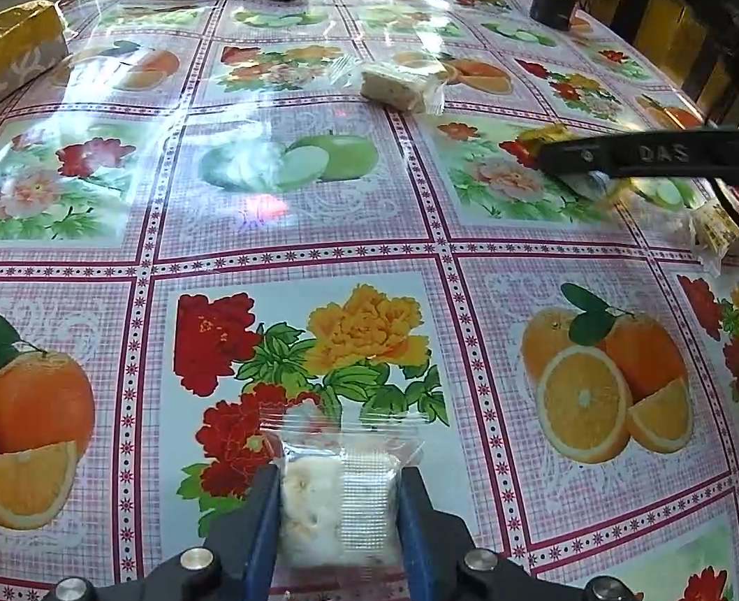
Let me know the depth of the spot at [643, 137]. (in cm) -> 13.2
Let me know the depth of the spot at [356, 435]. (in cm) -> 12.9
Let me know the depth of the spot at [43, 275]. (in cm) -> 13.7
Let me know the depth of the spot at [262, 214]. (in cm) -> 17.7
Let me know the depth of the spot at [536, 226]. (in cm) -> 19.3
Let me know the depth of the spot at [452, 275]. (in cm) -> 16.9
